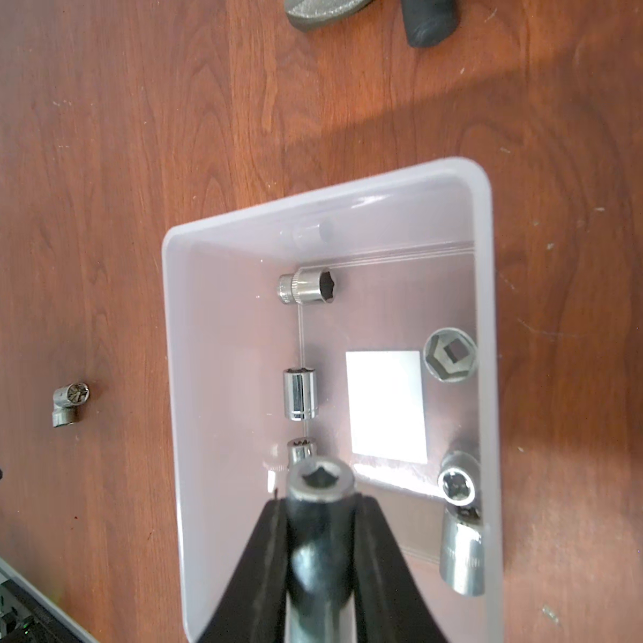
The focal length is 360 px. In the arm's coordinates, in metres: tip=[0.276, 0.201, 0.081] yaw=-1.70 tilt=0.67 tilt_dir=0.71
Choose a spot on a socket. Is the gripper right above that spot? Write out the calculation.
Socket: at (320, 483)
Spot straight below the gripper: (410, 436)
Error right in the image ~ 0.006 m, after correcting for the viewing angle (in raw pixels, the point is left of the landing spot)
Error up in the image ~ 0.016 m, after correcting for the viewing angle (in raw pixels, the point is below the landing spot)
Image right, in the arm's axes = (cos(yaw), sin(yaw)) = (cos(-1.70), sin(-1.70)) = (-0.129, -0.992)
Image up, in the arm's axes = (-sin(yaw), cos(yaw)) = (0.992, -0.129)
Move = error right * image right + error up * image up = 0.006 * (-0.129, -0.992) + 0.016 * (0.992, -0.129) = (0.015, -0.008) m
Target = tip + move = (0.276, 0.201) + (0.015, -0.008) = (0.291, 0.193) m
Distance to move = sqrt(0.015**2 + (-0.008)**2) = 0.017 m
Lined up (within 0.02 m)? 0.017 < 0.02, so yes
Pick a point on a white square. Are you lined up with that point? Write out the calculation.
White square: at (387, 409)
Spot straight below the gripper: (410, 436)
Error right in the image ~ -0.010 m
Error up in the image ~ 0.010 m
Image right, in the arm's axes = (cos(yaw), sin(yaw)) = (cos(-1.70), sin(-1.70)) = (-0.129, -0.992)
Image up, in the arm's axes = (-sin(yaw), cos(yaw)) = (0.992, -0.129)
Move = error right * image right + error up * image up = -0.010 * (-0.129, -0.992) + 0.010 * (0.992, -0.129) = (0.011, 0.009) m
Target = tip + move = (0.276, 0.201) + (0.011, 0.009) = (0.287, 0.210) m
Distance to move = sqrt(0.011**2 + 0.009**2) = 0.014 m
Lined up (within 0.02 m)? 0.014 < 0.02, so yes
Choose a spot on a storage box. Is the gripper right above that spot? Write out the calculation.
Storage box: at (216, 344)
Spot straight below the gripper: (410, 436)
Error right in the image ~ -0.064 m
Error up in the image ~ 0.037 m
Image right, in the arm's axes = (cos(yaw), sin(yaw)) = (cos(-1.70), sin(-1.70)) = (-0.129, -0.992)
Image up, in the arm's axes = (-sin(yaw), cos(yaw)) = (0.992, -0.129)
Move = error right * image right + error up * image up = -0.064 * (-0.129, -0.992) + 0.037 * (0.992, -0.129) = (0.045, 0.059) m
Target = tip + move = (0.276, 0.201) + (0.045, 0.059) = (0.321, 0.260) m
Distance to move = sqrt(0.045**2 + 0.059**2) = 0.074 m
Lined up (within 0.02 m)? 0.074 >= 0.02, so no
